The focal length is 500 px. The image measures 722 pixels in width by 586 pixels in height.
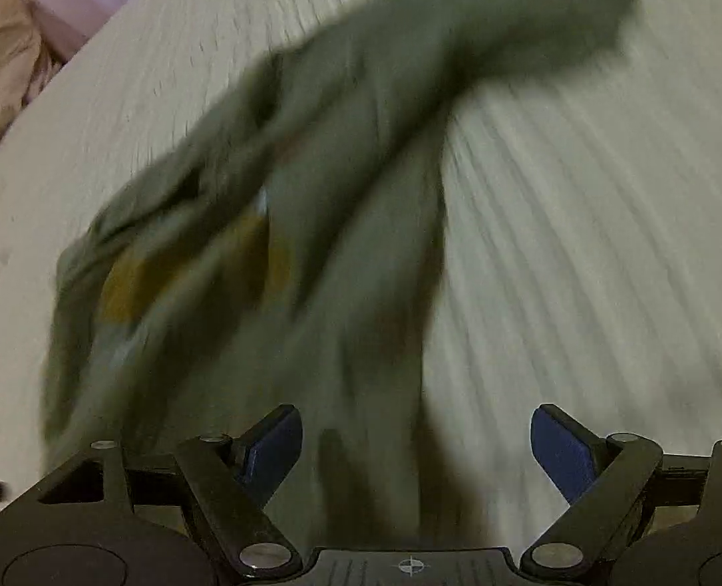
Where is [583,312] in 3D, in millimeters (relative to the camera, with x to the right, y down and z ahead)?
(110, 10, 228)

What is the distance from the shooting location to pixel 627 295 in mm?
217

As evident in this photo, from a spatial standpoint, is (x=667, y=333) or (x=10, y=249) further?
(x=10, y=249)

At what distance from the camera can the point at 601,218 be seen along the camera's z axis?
9.48 inches

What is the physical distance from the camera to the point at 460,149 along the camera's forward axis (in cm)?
30.8

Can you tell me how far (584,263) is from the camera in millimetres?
237

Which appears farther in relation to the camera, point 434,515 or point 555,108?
point 555,108

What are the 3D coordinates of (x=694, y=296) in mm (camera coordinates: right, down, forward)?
(157, 2, 197)

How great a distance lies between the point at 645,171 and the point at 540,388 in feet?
0.441

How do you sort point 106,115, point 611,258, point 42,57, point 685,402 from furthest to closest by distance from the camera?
point 42,57 > point 106,115 > point 611,258 > point 685,402

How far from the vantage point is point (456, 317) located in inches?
10.43

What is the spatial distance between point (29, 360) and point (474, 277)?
62.5 centimetres

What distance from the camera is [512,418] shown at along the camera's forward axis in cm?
22.7

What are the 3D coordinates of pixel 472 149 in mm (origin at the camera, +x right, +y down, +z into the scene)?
(70, -92, 303)

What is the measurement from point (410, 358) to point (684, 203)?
17.1 centimetres

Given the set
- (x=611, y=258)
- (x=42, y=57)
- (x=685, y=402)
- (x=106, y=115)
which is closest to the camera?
(x=685, y=402)

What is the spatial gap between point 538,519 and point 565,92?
25.7 centimetres

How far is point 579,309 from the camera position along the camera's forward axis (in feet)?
0.751

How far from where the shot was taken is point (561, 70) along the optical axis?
0.290 metres

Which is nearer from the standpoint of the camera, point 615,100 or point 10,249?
point 615,100

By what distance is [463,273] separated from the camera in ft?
0.896

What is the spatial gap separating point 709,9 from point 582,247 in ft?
0.727

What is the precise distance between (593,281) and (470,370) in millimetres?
78
